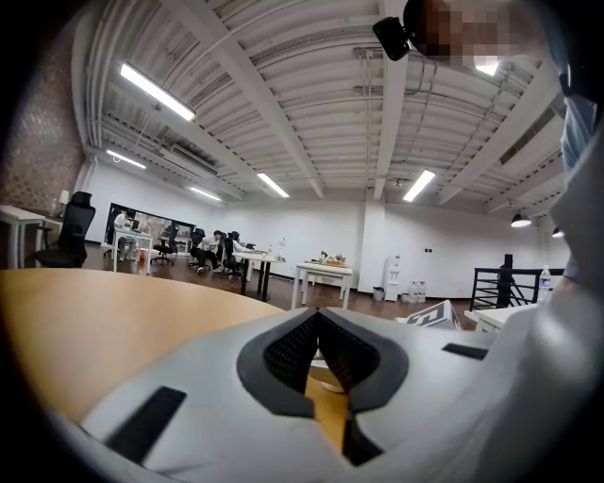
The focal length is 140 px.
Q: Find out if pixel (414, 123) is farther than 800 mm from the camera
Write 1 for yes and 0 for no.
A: 1
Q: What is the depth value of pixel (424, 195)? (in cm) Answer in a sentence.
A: From where the picture was taken, pixel (424, 195) is about 325.0 cm away.
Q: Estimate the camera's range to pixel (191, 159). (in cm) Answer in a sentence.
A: The distance between the lens and pixel (191, 159) is 235.5 cm.
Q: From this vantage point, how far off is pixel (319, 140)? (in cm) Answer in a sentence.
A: Looking through the camera, pixel (319, 140) is about 220.1 cm away.
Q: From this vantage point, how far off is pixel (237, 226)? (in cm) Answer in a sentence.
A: Pixel (237, 226) appears at a camera distance of 445.6 cm.
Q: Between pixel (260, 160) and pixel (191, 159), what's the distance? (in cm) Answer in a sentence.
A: The vector from pixel (260, 160) to pixel (191, 159) has a length of 159.9 cm.
